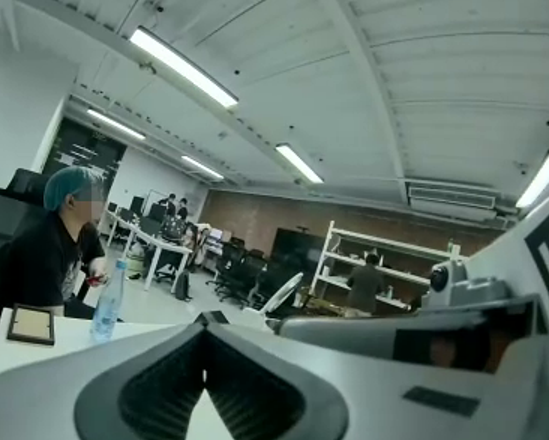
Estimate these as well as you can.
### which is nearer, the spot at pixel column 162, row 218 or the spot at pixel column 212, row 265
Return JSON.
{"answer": "spot at pixel column 162, row 218"}

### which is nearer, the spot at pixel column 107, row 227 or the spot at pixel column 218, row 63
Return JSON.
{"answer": "spot at pixel column 218, row 63"}

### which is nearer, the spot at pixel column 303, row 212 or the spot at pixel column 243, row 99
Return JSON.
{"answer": "spot at pixel column 243, row 99"}

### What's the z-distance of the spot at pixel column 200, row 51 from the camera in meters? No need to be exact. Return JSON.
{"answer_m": 1.9}

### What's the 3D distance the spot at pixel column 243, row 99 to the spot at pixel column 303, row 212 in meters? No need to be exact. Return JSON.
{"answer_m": 2.8}

